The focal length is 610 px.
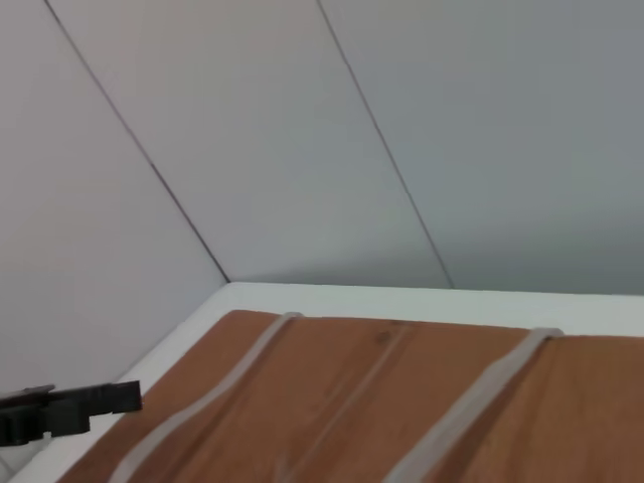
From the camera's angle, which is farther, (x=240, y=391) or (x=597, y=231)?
(x=597, y=231)

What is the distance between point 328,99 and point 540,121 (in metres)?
0.240

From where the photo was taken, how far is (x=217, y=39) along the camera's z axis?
727mm

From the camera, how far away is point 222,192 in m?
0.910

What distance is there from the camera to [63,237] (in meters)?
0.894

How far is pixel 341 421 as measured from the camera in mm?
360

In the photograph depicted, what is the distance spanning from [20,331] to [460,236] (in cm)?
61.4

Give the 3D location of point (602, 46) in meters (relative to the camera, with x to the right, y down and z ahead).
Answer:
(0.211, -0.152, 0.476)

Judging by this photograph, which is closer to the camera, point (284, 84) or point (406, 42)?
point (406, 42)

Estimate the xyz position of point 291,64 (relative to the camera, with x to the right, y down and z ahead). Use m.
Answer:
(-0.042, -0.200, 0.685)

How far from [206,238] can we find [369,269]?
0.332m

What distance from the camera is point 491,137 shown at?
58.6 cm

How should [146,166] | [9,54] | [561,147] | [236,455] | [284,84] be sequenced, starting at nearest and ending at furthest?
[236,455]
[561,147]
[284,84]
[9,54]
[146,166]

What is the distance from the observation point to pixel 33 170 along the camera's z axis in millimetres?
869

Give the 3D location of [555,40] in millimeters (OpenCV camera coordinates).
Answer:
(183, -163, 495)

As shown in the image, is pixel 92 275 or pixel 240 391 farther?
pixel 92 275

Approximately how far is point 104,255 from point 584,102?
70.9cm

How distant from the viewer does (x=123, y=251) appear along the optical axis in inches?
37.42

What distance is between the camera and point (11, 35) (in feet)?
2.776

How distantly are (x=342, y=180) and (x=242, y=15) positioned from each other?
0.219m

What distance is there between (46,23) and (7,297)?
0.389 metres

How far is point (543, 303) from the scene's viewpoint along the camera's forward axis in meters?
0.598

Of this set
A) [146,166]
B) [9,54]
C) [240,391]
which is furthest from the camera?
[146,166]
